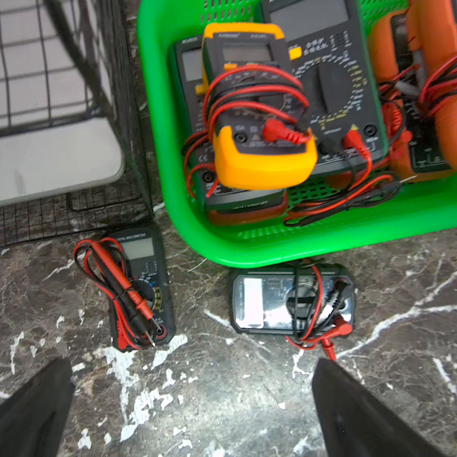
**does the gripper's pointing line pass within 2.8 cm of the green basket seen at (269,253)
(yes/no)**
No

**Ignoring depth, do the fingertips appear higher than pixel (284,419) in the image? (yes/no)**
Yes

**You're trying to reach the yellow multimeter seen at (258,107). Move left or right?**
Right

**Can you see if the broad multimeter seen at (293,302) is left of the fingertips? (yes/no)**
No

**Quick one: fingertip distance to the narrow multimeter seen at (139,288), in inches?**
7.0 in

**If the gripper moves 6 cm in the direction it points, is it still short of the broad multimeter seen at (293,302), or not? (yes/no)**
Yes

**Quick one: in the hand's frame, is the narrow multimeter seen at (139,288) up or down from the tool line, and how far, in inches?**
3.3 in down

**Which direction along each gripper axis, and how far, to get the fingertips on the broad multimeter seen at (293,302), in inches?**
3.9 in right, 3.3 in down and 5.1 in forward

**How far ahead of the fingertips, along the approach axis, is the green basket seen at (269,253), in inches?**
4.2 in

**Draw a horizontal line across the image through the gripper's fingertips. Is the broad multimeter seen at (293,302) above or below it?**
Above

